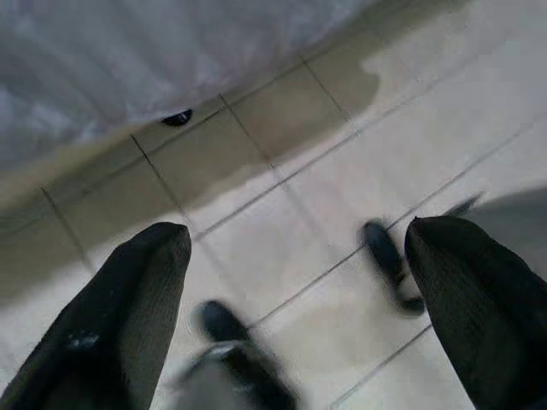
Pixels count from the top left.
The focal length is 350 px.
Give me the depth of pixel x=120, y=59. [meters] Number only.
0.322
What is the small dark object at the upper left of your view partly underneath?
The hanging pale sheet
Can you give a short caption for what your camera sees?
Looking down at a tiled floor
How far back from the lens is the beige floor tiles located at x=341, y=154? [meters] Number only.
0.685
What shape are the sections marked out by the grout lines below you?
Rectangular
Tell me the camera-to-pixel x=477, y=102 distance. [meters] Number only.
0.767
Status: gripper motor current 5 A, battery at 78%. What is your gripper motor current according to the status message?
My gripper motor current is 5 A.
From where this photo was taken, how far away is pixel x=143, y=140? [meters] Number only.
0.641
